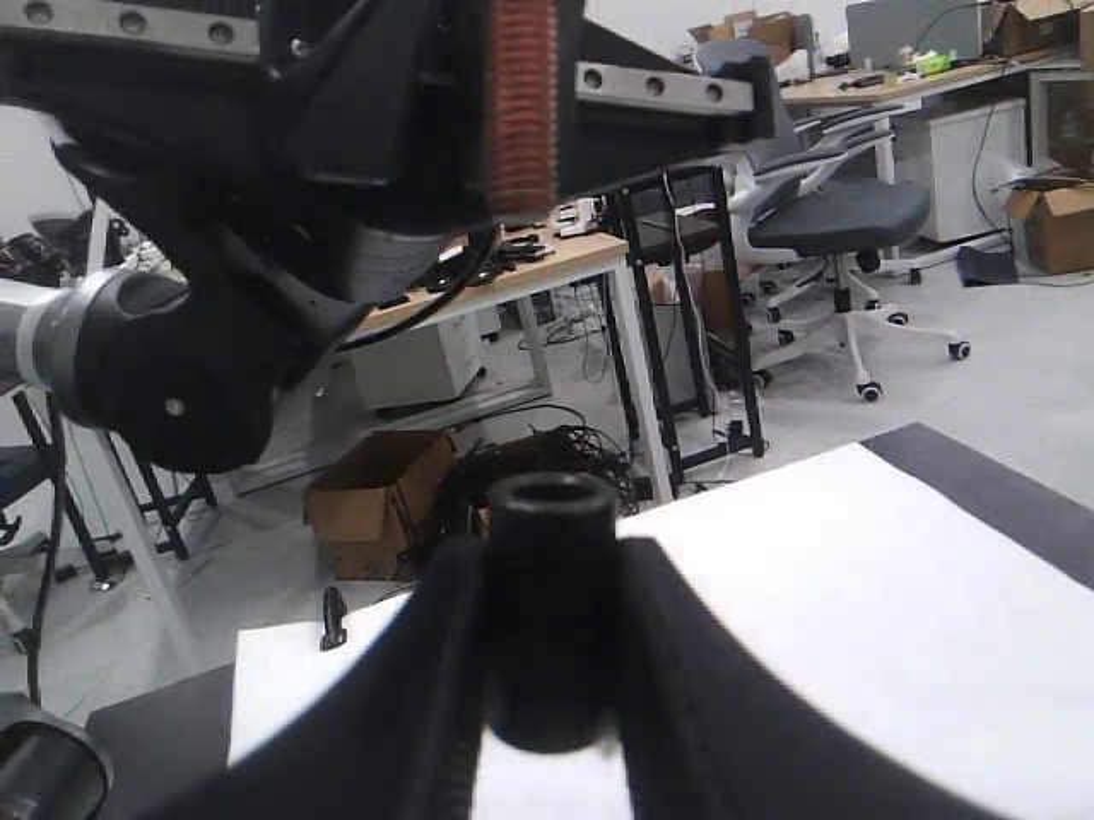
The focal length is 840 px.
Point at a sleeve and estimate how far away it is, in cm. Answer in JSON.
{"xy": [552, 658], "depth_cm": 10.6}
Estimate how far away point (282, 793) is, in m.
0.062
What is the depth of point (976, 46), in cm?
332.5
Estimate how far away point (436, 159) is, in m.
0.178
